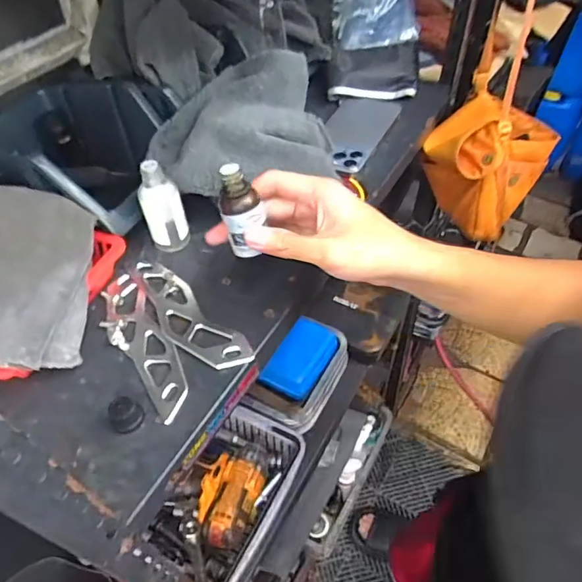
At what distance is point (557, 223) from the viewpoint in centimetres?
196.5

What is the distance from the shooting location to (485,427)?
156.1 cm

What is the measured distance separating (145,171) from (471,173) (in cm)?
38.5

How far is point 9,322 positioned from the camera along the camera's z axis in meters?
0.380

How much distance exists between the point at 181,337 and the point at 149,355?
3.0 cm

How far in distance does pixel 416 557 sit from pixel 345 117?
602 millimetres

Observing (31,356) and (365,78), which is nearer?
(31,356)

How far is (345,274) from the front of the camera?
380 mm

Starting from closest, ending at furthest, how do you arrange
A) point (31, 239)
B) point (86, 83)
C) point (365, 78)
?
point (31, 239) < point (86, 83) < point (365, 78)

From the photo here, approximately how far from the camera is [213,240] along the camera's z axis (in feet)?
1.320

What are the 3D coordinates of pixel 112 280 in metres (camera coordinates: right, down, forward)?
(-0.172, -0.010, 0.480)

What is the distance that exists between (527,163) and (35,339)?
60.4cm

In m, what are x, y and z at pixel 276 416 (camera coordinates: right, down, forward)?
(-0.021, 0.182, 0.719)

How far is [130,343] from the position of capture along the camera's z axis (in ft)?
1.410

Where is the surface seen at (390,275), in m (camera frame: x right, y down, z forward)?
(0.077, -0.012, 0.385)

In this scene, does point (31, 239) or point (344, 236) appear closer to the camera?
point (344, 236)

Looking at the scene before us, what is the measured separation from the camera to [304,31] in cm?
64.2

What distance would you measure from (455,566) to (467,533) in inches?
1.75

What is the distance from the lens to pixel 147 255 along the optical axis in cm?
49.1

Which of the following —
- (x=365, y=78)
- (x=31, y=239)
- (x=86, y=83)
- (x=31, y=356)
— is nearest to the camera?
(x=31, y=356)

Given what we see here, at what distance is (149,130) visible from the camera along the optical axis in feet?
1.733

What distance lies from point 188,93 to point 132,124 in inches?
2.78

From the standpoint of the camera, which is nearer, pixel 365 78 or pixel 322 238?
pixel 322 238
